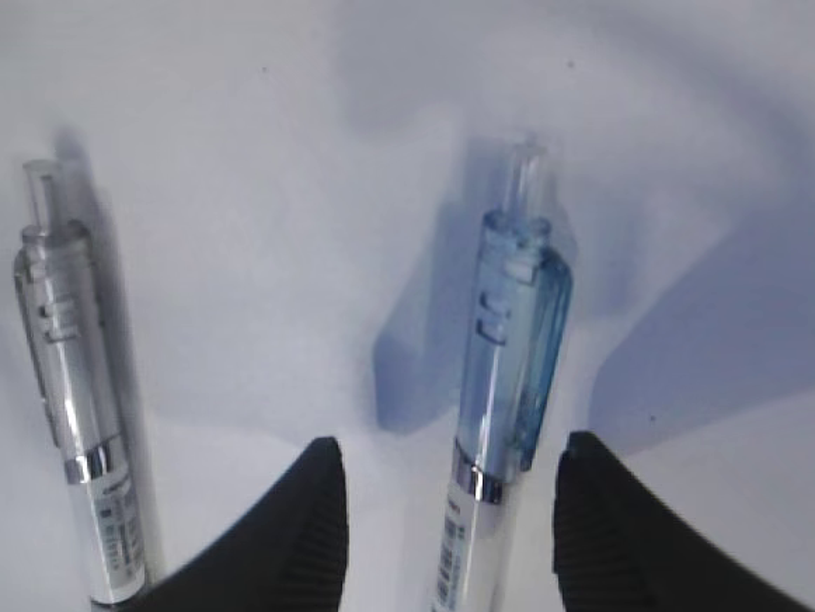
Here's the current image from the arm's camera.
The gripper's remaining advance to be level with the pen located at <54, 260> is 0.5 in.
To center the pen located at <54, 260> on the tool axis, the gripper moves 2.6 in left and 1.3 in up.
